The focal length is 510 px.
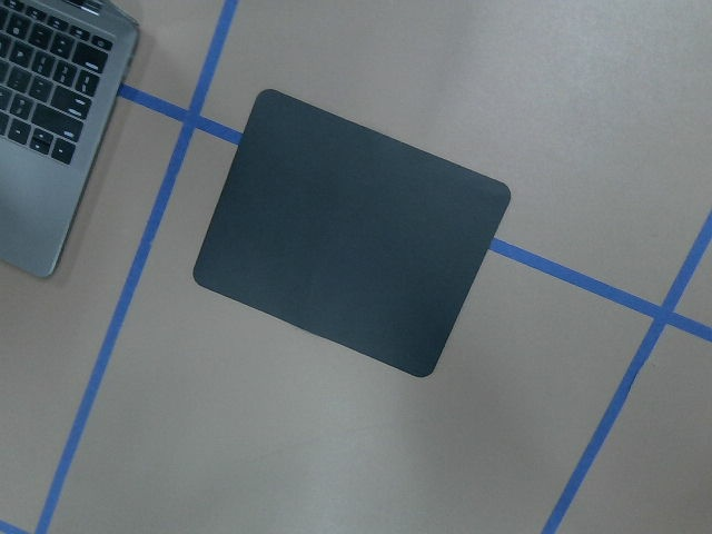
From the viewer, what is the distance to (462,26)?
1.227 ft

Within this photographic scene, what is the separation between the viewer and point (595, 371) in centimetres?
39.8

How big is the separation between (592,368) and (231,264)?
0.294 meters

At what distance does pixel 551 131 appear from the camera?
37.8 cm

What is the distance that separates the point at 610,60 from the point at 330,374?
315mm

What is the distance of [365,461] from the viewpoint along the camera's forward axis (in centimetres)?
42.1

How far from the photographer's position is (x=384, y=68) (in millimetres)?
382

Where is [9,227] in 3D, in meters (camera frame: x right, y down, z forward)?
(-0.280, -0.030, 0.412)

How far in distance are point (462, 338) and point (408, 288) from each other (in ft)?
0.189

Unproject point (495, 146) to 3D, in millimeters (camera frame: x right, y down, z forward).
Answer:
(104, -89, 383)

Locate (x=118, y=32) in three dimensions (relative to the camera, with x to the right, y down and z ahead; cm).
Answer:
(-17.9, -17.5, 38.6)

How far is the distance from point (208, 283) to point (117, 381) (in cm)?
11.7

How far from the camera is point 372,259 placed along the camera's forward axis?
0.400 m

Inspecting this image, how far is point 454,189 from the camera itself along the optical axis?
38.9 cm

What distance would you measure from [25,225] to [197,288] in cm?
14.7

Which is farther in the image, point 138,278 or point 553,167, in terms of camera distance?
point 138,278

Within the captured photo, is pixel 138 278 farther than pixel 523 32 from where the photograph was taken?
Yes

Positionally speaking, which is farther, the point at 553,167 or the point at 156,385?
the point at 156,385

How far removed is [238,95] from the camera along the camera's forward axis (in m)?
0.392

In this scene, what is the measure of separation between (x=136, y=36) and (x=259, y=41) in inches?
3.69

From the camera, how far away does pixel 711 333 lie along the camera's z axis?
387mm
